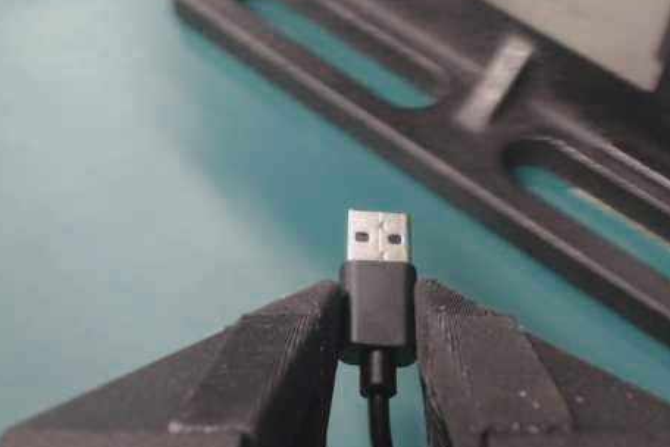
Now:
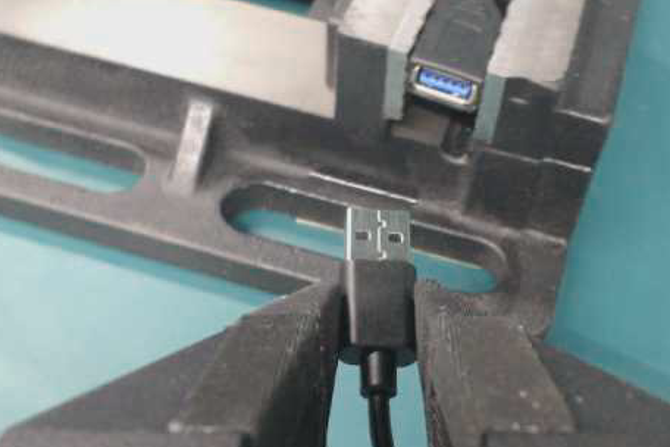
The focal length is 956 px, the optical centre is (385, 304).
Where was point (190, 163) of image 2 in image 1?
[487, 101]
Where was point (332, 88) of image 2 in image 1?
[659, 60]
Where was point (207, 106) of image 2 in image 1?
[525, 48]
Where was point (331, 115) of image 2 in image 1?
[648, 88]
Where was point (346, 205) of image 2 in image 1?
[630, 186]
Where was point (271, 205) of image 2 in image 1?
[553, 165]
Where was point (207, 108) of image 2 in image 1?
[524, 49]
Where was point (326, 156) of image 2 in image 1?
[629, 132]
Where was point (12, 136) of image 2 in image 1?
[332, 30]
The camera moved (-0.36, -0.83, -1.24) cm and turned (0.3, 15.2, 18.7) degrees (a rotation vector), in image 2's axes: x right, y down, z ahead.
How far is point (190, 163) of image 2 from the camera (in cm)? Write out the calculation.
Same point in image 1: (487, 101)
Lens distortion: small
Without the rotation = (487, 101) rotated by (-0.3, -15.2, -18.7) degrees = (165, 122)
Disparity in y = 122 - 163 = -41 px
Pixels from centre = 122 - 304 = -182 px
Depth = (focal length * move down - pixels from centre * move ahead) / disparity = (956 * (-0.83) - (-182) * (-1.24)) / (-41) = (-793.48 - 225.68) / (-41) = -1019.16 / (-41) = 24.9 cm
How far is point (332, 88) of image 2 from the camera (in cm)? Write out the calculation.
Same point in image 1: (659, 60)
Lens distortion: small
Without the rotation = (659, 60) rotated by (-0.3, -15.2, -18.7) degrees = (314, 40)
Disparity in y = 40 - 88 = -48 px
Pixels from centre = 40 - 304 = -264 px
Depth = (focal length * move down - pixels from centre * move ahead) / disparity = (956 * (-0.83) - (-264) * (-1.24)) / (-48) = (-793.48 - 327.36) / (-48) = -1120.84 / (-48) = 23.4 cm
